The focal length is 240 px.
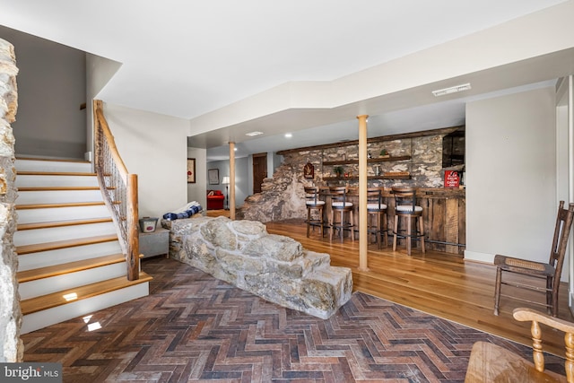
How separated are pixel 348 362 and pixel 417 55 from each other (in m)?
2.89

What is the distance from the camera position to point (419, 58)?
2.51 meters

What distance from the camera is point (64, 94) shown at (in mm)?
4625

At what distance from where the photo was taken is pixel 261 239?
2.79 meters

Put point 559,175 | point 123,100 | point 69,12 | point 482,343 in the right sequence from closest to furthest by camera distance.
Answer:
point 482,343 < point 69,12 < point 559,175 < point 123,100

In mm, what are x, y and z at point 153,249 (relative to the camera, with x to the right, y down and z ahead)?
(-2128, 932, 3887)

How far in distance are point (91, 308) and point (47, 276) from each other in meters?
0.48

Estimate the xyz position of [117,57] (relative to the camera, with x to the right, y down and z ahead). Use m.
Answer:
(-1.83, -1.45, 2.64)

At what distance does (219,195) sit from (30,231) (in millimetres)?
7508

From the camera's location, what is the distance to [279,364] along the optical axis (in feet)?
5.50

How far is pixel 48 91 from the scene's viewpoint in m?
4.47

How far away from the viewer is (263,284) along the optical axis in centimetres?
267

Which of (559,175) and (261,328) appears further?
(559,175)

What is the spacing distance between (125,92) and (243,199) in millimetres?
7477

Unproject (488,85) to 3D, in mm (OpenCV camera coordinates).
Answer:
(2123, -1116, 2564)

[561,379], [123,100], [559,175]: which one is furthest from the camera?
[123,100]

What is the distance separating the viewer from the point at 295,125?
4270 mm

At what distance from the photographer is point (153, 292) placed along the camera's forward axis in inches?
109

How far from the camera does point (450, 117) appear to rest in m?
4.70

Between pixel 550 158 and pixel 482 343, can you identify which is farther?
pixel 550 158

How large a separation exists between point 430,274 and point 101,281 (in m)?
3.94

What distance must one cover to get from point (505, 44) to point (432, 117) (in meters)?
2.72

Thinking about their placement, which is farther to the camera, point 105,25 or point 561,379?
point 105,25
